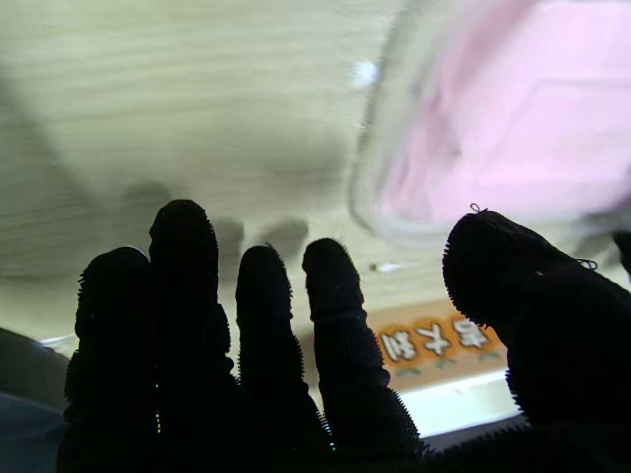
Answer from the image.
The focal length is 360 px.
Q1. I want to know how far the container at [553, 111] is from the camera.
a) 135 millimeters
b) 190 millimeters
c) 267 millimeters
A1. a) 135 millimeters

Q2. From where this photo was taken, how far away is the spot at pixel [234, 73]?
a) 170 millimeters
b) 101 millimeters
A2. b) 101 millimeters

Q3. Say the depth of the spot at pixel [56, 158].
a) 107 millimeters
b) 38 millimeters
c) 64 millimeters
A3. a) 107 millimeters

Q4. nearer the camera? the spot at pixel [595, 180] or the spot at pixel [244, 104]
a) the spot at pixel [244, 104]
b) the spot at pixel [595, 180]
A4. a) the spot at pixel [244, 104]

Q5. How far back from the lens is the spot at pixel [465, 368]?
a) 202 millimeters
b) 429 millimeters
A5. a) 202 millimeters

